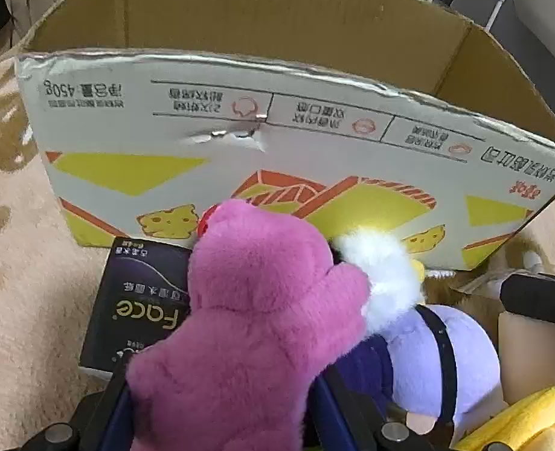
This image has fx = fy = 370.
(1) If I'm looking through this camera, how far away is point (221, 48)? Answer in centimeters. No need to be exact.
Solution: 23 centimeters.
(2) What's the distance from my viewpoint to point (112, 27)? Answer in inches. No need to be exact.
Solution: 7 inches.
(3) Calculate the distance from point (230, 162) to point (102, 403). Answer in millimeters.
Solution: 90 millimeters.
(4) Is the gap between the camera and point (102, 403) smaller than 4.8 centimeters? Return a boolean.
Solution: False
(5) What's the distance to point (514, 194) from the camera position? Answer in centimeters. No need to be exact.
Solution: 16 centimeters.
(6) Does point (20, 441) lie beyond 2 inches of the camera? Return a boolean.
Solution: True
